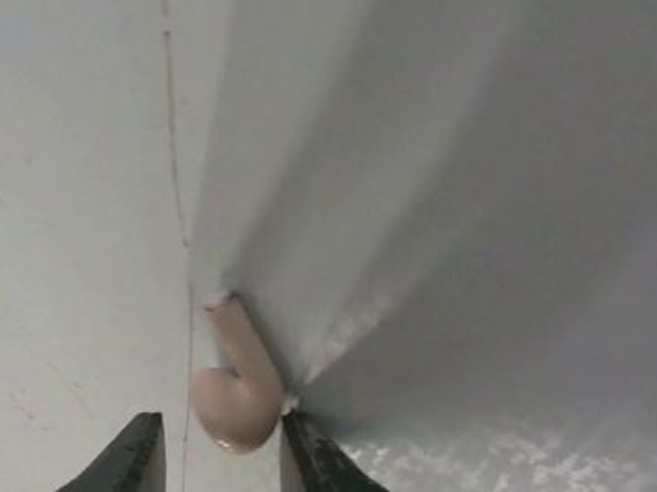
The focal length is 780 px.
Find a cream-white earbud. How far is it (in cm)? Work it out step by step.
Location: (234, 395)
Endpoints: (191, 396), (268, 357)
Size in the image = √((268 - 191)² + (396 - 357)²) = 86 px
True size ≈ 1.6 cm
Depth = focal length · true size / size in the image = 780 · 1.6 / 86 = 14.5 cm
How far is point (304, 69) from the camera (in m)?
0.100
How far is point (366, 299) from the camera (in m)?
0.118
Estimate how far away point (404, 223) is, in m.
0.105
